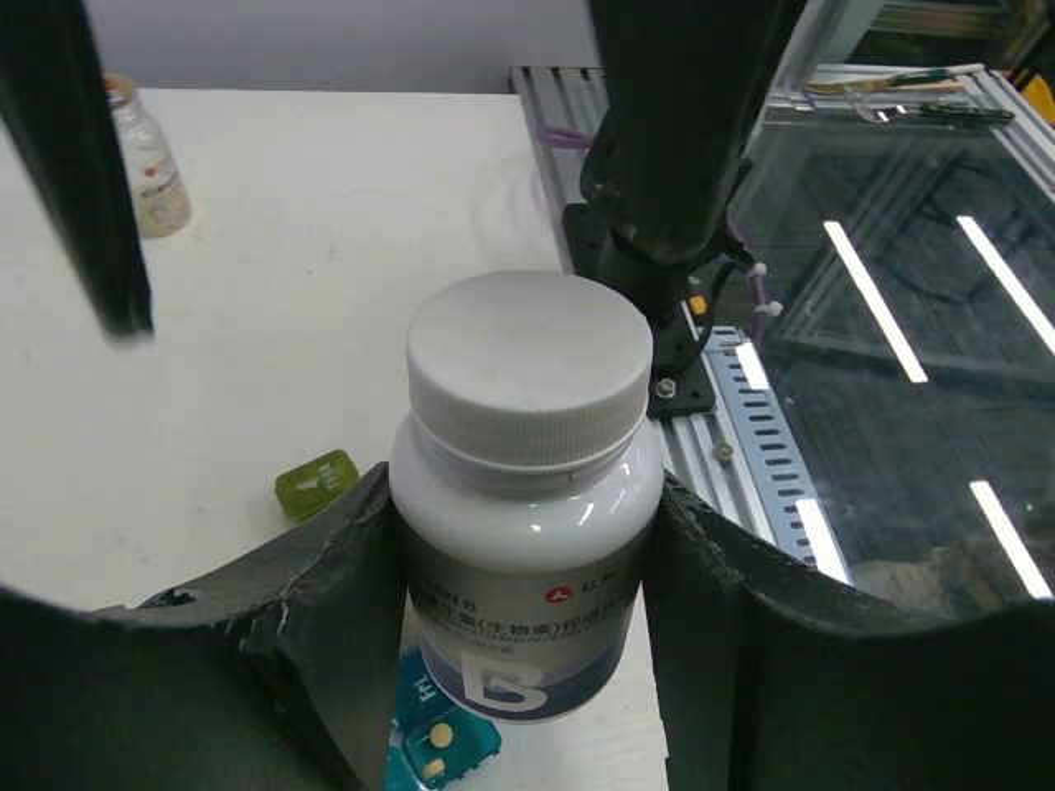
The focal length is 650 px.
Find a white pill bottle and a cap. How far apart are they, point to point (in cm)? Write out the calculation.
White pill bottle: pixel (525, 470), depth ≈ 9.4 cm
Cap: pixel (529, 363), depth ≈ 9.6 cm
Gap in the image plane ≈ 1.6 cm
Depth gap = 9.6 - 9.4 = 0.2 cm
Distance = √(gap in the image plane² + depth gap²) = √(1.6² + 0.2²) = 1.6 cm
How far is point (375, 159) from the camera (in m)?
0.527
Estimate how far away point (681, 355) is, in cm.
44.0
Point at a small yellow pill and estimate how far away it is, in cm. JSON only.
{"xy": [440, 734], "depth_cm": 29.3}
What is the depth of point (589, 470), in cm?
9.8
